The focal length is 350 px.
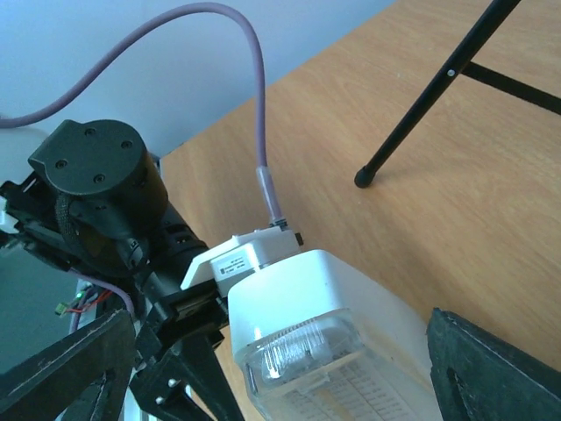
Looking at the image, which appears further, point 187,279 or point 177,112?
point 177,112

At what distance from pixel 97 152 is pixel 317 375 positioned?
17.9 cm

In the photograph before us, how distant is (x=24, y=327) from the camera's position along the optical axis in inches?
19.72

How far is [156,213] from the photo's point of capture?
235 mm

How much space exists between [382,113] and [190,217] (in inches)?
11.78

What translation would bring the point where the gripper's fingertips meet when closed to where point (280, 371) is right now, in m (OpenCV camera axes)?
(0.000, 0.013, 0.002)

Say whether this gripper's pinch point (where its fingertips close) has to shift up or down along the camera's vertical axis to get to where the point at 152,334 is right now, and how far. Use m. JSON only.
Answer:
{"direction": "down", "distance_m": 0.041}

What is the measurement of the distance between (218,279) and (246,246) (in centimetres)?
2.8

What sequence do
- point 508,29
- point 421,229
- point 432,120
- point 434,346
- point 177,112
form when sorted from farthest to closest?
point 177,112 → point 508,29 → point 432,120 → point 421,229 → point 434,346

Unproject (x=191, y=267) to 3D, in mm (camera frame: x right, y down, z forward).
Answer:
(-53, 36, 210)

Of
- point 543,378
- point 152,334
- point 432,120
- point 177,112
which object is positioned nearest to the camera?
point 543,378

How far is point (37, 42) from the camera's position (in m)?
0.54

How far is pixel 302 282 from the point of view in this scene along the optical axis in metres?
0.10

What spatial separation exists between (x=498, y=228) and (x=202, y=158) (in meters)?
0.44

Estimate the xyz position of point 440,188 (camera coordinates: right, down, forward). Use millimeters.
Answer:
(159, -19, 336)

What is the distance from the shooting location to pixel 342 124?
1.535ft

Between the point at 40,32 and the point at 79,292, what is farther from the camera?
the point at 40,32

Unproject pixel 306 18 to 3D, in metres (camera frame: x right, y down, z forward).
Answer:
(0.053, -0.356, 0.644)

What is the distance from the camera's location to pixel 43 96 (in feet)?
1.94

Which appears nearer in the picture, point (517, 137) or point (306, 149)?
point (517, 137)

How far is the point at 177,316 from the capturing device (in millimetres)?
205

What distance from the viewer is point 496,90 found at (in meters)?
0.38

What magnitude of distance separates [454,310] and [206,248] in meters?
0.20

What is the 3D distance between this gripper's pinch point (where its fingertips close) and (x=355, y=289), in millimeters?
29

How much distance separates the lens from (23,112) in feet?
1.96

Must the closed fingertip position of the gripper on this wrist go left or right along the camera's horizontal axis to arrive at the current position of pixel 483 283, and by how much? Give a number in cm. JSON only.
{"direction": "right", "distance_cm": 15.9}

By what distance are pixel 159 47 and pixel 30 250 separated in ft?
1.31
